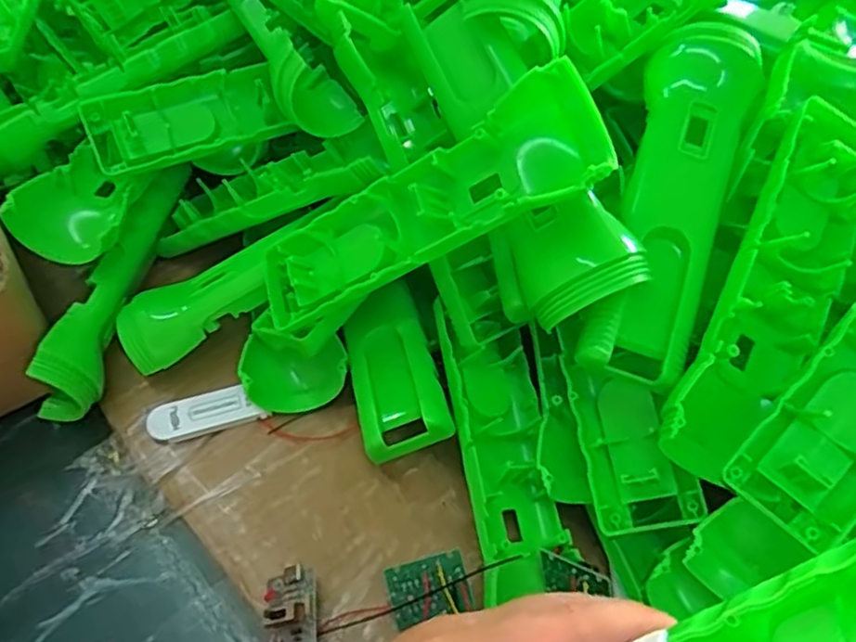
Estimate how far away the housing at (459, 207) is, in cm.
27.3
